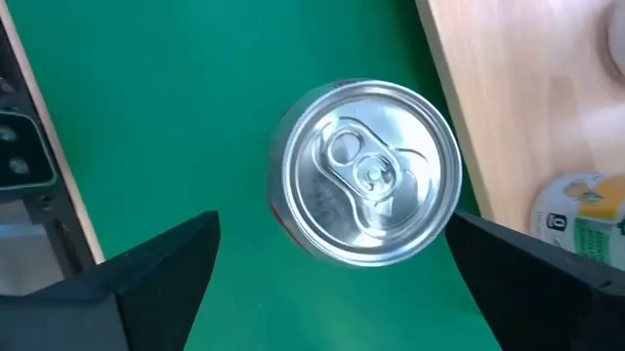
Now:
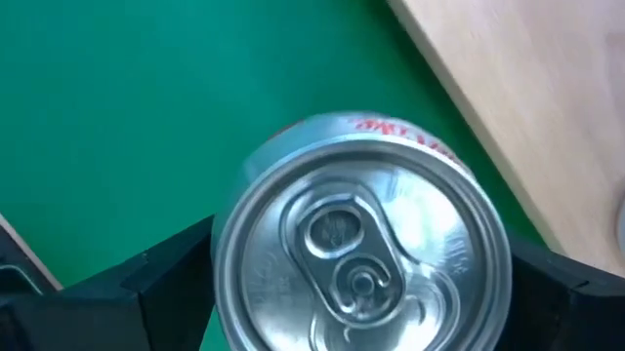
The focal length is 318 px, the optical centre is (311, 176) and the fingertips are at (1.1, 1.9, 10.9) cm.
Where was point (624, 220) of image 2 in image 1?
[537, 203]
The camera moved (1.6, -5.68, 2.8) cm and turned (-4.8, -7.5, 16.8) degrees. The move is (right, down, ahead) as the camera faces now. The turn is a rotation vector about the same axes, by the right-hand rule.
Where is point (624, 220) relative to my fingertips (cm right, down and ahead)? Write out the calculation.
Match in image 1: (537, 203)
Lens distortion: small
Without the rotation = (537, 203) rotated by (4.8, 7.5, -16.8) degrees = (601, 97)
Parallax in y = 97 - 220 = -123 px
Pixels from centre = 97 - 176 = -79 px
Depth = (focal length * move down - pixels from centre * move ahead) / parallax = (318 * (-5.68) - (-79) * 2.8) / (-123) = (-1806.24 - (-221.2)) / (-123) = -1585.04 / (-123) = 12.9 cm
Right of the camera = (x - centre x) * depth / focal length = (624 - 311) * 12.9 / 318 = 12.7 cm
Down from the camera = (y - centre y) * depth / focal length = (220 - 176) * 12.9 / 318 = 1.8 cm
Offset = (right, down, depth) - fingertips = (12.7, 1.8, 12.9) - (1.1, 1.9, 10.9) = (11.6, -0.1, 2.0) cm
Between the fingers? no
